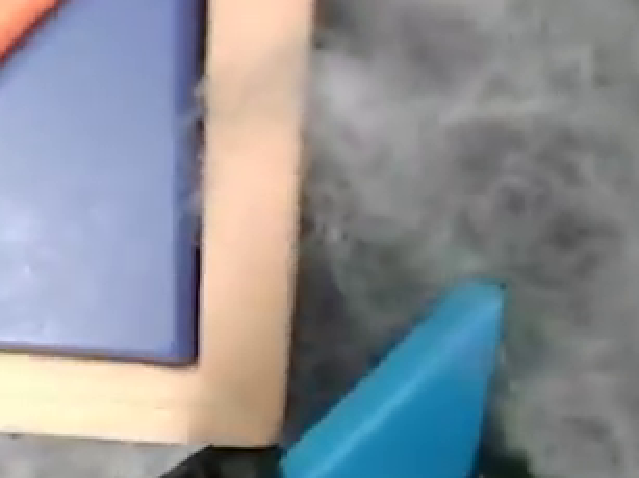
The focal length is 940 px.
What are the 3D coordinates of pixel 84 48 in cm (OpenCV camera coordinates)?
(-2.3, -1.9, 9.7)

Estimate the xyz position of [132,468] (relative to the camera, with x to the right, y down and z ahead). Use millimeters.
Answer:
(-24, 30, 122)

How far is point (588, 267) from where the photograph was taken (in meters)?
0.107

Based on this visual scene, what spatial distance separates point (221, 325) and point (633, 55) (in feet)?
0.175

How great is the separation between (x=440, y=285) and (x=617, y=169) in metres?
0.024

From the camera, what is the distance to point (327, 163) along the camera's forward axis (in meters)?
0.107

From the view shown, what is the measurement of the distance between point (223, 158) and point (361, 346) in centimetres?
3.0

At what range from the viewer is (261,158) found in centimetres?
9.9

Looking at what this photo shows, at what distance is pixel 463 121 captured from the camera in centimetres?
10.4

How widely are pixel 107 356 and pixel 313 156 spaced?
0.032 metres

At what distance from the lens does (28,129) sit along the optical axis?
0.327 feet

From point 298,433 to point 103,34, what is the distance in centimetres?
5.3

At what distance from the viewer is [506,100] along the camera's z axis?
0.103 meters

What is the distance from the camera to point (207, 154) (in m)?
0.099

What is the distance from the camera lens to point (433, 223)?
108 mm

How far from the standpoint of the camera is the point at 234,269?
102mm

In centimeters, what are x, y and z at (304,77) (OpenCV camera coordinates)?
(-0.1, -1.6, 9.7)

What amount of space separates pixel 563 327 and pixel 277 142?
41mm
